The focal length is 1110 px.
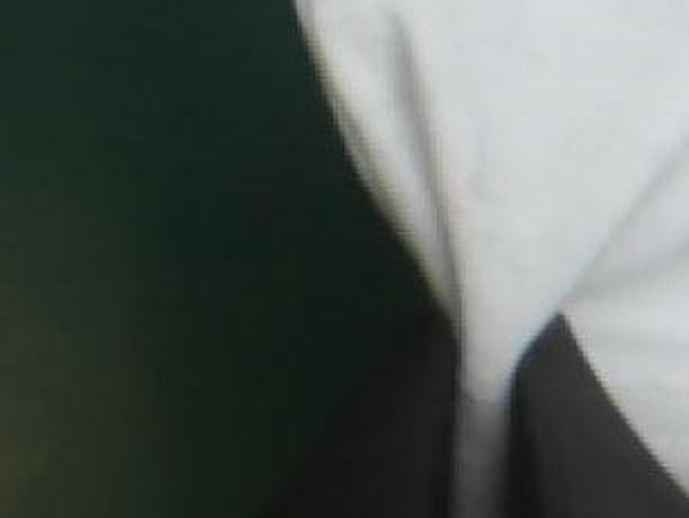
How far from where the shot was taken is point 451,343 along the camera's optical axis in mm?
107

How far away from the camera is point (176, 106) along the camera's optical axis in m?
0.205

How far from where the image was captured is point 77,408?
213mm

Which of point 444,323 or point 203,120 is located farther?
point 203,120

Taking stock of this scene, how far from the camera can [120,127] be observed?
207 mm

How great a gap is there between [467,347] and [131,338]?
0.115 metres

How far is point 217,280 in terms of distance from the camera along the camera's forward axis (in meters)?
0.208

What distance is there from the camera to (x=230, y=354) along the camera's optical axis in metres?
0.210

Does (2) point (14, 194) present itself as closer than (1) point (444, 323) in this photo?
No

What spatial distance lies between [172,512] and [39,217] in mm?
58

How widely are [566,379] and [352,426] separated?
2.0 centimetres

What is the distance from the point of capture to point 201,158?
0.206 meters

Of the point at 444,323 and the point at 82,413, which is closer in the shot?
the point at 444,323

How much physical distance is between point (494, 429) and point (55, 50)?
132 mm

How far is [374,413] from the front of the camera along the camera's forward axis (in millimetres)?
96

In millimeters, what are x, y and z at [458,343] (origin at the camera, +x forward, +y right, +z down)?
(107, 11, 8)

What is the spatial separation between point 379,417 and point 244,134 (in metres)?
0.116

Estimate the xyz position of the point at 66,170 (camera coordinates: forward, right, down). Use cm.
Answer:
(20.9, -5.0, -1.7)

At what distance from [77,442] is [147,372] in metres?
0.017

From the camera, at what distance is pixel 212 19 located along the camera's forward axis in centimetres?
20.2

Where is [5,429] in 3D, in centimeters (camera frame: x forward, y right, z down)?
(21.5, -5.9, 2.9)
